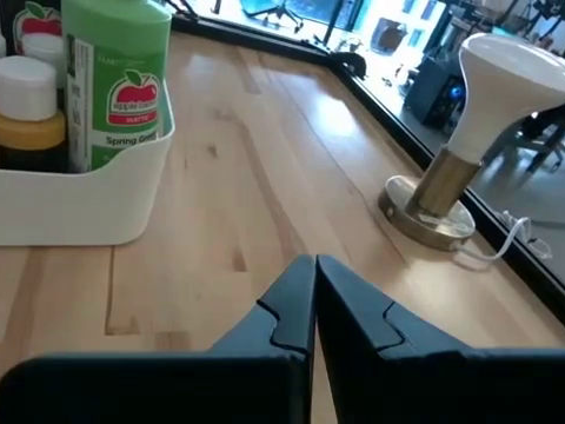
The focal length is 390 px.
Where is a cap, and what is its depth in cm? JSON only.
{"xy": [22, 77], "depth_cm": 17.3}
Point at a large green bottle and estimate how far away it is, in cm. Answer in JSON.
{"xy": [117, 30], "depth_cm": 17.1}
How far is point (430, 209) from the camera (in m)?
0.37
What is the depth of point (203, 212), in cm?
29.8
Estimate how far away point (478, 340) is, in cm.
28.2
